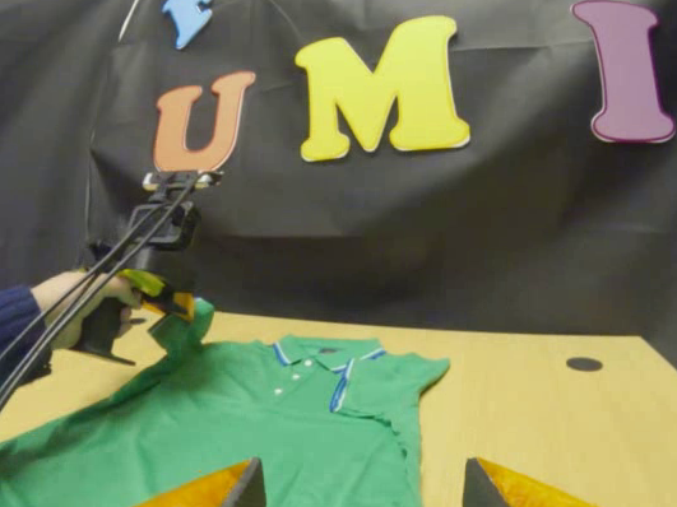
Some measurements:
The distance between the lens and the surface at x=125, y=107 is one hundred one centimetres.
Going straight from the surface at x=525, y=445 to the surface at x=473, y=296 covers forty-three centimetres.
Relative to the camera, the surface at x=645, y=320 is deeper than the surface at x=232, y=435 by twenty-two centimetres.
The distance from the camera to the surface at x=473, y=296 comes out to seventy-one centimetres.
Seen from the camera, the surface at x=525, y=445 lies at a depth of thirty centimetres.
